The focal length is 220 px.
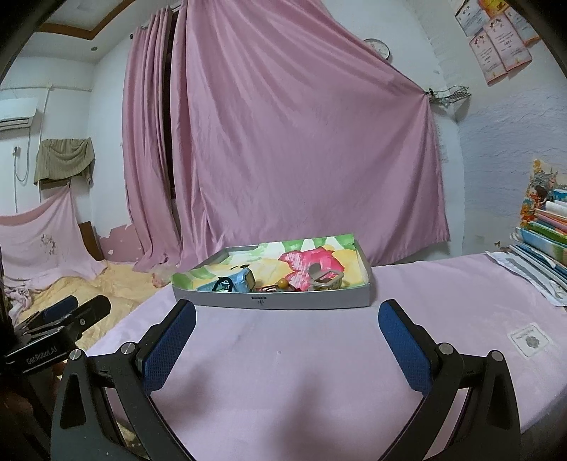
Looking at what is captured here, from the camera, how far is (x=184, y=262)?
1181 mm

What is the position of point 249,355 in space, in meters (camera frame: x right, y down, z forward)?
(-0.041, 0.136, 0.227)

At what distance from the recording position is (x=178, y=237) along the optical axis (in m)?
1.485

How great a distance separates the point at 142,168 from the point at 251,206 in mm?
1062

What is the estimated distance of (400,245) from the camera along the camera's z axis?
3.524ft

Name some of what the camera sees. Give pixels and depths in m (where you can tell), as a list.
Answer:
- orange bead (281, 283): 0.355 m
- small beige holder (327, 279)
- shallow grey cardboard tray (318, 301): 0.297 m
- pink cloth (301, 371): 0.196 m

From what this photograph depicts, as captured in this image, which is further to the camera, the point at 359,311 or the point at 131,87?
the point at 131,87

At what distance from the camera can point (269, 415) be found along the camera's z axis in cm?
14.5

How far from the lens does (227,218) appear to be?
1.135m

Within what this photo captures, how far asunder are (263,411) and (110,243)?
8.255 ft

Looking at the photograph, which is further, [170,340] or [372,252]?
[372,252]

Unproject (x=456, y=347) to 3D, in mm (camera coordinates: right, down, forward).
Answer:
(193, 121, 164)

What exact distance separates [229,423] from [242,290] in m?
0.231

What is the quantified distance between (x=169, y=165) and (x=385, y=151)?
1423 millimetres

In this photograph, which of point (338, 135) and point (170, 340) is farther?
point (338, 135)

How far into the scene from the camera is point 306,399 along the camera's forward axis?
0.159 metres

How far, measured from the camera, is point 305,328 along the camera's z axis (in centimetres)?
26.7

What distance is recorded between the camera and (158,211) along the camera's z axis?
142.8cm
